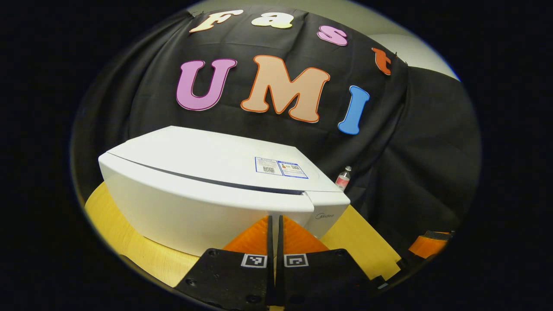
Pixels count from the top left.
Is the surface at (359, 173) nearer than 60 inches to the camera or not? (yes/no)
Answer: Yes
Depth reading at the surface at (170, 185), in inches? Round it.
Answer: 4 inches
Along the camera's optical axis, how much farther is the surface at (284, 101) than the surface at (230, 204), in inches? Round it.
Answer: 16 inches
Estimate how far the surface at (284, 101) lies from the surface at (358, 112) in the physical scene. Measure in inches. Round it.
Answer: 16 inches
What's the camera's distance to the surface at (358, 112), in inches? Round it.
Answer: 23 inches
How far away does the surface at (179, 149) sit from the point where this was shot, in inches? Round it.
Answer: 7 inches
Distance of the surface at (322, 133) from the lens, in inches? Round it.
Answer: 24 inches
